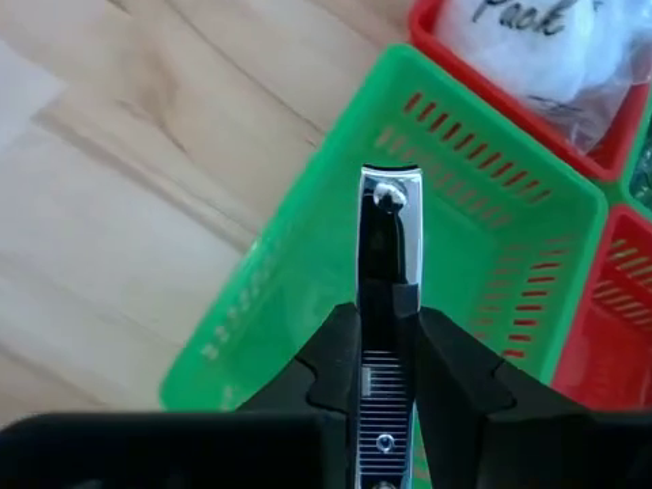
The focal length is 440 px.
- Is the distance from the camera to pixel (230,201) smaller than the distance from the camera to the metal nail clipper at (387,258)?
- No
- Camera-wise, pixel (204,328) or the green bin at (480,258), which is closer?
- Pixel (204,328)
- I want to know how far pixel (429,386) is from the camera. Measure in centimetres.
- 8.1 centimetres
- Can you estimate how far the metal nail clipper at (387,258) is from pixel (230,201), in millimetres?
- 114 millimetres
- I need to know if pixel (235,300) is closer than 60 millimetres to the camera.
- No
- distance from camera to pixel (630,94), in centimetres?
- 20.3 centimetres
